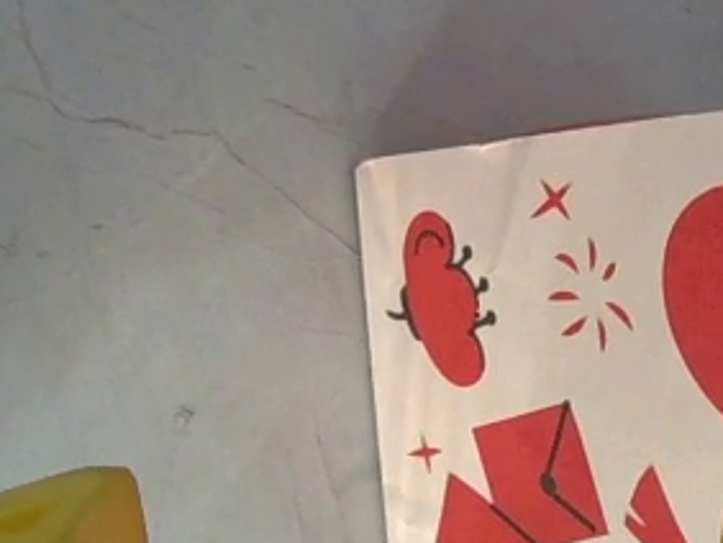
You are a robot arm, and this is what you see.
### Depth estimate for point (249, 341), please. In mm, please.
Somewhere near 229 mm.

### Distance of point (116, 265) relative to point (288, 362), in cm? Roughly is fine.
Straight line: 5 cm.

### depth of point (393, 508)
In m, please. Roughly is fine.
Estimated at 0.24 m.

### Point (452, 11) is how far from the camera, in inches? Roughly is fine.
Around 10 in.

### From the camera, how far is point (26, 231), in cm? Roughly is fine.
Point (26, 231) sits about 20 cm away.

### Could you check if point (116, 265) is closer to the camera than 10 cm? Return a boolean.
false

